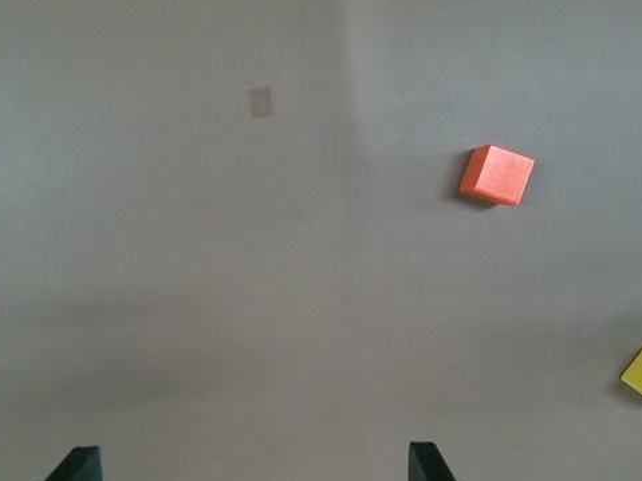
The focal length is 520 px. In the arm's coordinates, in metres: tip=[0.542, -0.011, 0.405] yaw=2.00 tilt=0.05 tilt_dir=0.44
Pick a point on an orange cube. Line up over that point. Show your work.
Orange cube: pixel (496, 172)
Spot straight below the gripper: (281, 264)
Gap right in the picture: about 0.217 m
Gap up in the picture: about 0.094 m
Picture right, in the arm's axes = (cos(yaw), sin(yaw)) = (cos(2.00), sin(2.00)) = (-0.416, 0.909)
Picture up, in the arm's axes = (-sin(yaw), cos(yaw)) = (-0.909, -0.416)
Move = gap right * picture right + gap up * picture up = 0.217 * (-0.416, 0.909) + 0.094 * (-0.909, -0.416) = (-0.176, 0.158) m
Goal = tip + move = (0.542, -0.011) + (-0.176, 0.158) = (0.366, 0.147) m
Distance to move = sqrt((-0.176)^2 + 0.158^2) = 0.237 m
Lined up to begin with (within 0.02 m)? 0.237 >= 0.02, so no
